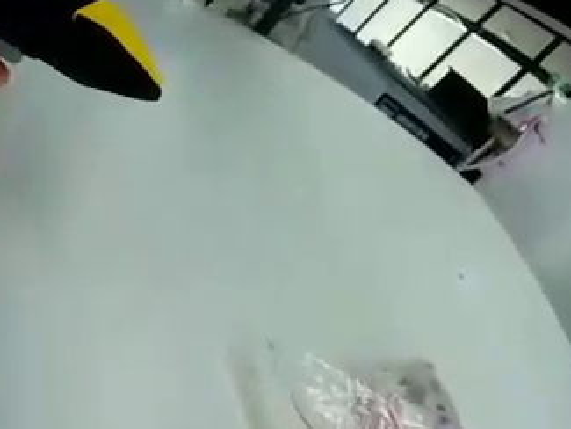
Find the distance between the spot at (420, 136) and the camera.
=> 2537 mm
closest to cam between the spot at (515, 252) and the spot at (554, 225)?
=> the spot at (515, 252)
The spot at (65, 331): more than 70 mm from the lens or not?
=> yes
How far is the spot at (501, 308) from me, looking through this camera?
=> 444 mm
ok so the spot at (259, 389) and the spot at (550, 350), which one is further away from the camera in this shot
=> the spot at (550, 350)
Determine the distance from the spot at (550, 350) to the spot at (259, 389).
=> 621 mm
